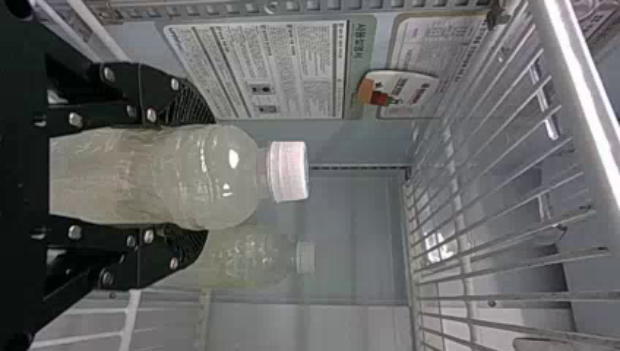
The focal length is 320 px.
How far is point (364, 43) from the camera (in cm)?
24.7
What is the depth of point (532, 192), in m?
0.171
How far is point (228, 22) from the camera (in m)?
0.232
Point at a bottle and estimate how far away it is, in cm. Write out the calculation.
Pixel: (187, 176)
Endpoints: (179, 127), (179, 224)
Apparent size = 224 - 127 = 97 px
True size: about 4.5 cm
Distance from the camera = focal length * true size / apparent size = 320 * 4.5 / 97 = 14.8 cm
